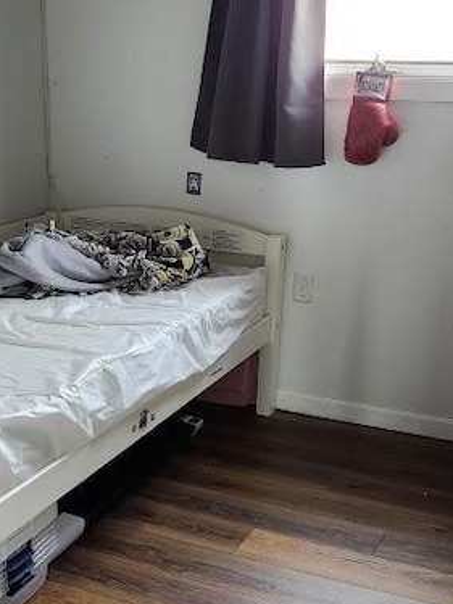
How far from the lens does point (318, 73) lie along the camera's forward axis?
122 inches

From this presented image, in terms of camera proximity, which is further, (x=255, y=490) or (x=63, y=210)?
(x=63, y=210)

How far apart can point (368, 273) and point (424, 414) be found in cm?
56

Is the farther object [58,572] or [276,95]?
[276,95]

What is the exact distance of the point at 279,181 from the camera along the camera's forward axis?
131 inches

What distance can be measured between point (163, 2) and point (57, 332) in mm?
1510

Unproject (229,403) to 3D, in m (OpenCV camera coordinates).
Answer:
(0.01, 0.40, 3.54)

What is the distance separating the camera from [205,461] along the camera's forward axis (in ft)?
9.98

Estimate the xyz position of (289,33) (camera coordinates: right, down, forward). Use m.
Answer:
(0.20, -0.88, 3.06)

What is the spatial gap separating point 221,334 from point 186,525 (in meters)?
0.61

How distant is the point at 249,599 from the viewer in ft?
7.34

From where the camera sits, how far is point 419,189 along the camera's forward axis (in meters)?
3.15

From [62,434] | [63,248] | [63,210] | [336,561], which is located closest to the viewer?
[62,434]

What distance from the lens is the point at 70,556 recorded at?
2.40m

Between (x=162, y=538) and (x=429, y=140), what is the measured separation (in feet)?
5.22

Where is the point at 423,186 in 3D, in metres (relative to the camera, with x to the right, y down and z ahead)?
(0.66, -0.39, 3.14)

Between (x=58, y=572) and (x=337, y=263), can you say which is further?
(x=337, y=263)

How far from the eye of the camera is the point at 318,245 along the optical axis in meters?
3.33

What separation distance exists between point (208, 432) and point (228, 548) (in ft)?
2.76

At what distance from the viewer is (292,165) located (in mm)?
3140

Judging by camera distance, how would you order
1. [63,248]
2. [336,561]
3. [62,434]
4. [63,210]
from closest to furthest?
[62,434]
[336,561]
[63,248]
[63,210]

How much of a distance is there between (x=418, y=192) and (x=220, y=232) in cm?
72

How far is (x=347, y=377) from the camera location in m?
3.40
